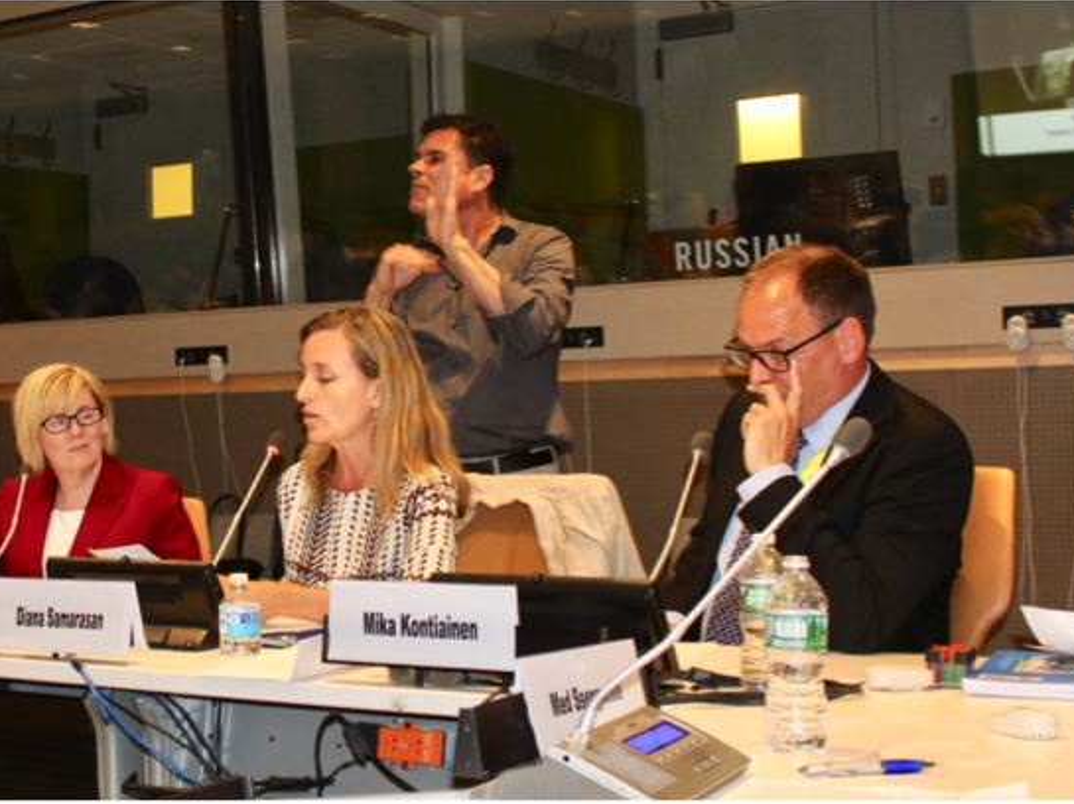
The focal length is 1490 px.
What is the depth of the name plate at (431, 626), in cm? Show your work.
Opposite edges: (324, 621), (516, 631)
Physical size: about 24.2 cm
Size in the image = sqrt((516 - 324)^2 + (631 - 621)^2) = 192 px
Distance = focal length * physical size / size in the image = 1490 * 24.2 / 192 = 187.8 cm
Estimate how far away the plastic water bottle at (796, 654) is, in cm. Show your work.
Opposite edges: (797, 555), (795, 754)
Physical size: about 21.8 cm
Size in the image = sqrt((797 - 795)^2 + (754 - 555)^2) = 199 px
Distance = focal length * physical size / size in the image = 1490 * 21.8 / 199 = 163.2 cm
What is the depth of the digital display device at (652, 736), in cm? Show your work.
Opposite edges: (623, 742), (689, 732)
Physical size: about 5.9 cm
Size in the image = sqrt((689 - 623)^2 + (742 - 732)^2) = 67 px
Distance = focal length * physical size / size in the image = 1490 * 5.9 / 67 = 131.2 cm
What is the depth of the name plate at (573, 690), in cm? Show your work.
Opposite edges: (514, 690), (634, 642)
Physical size: about 12.7 cm
Size in the image = sqrt((634 - 514)^2 + (690 - 642)^2) = 129 px
Distance = focal length * physical size / size in the image = 1490 * 12.7 / 129 = 146.7 cm
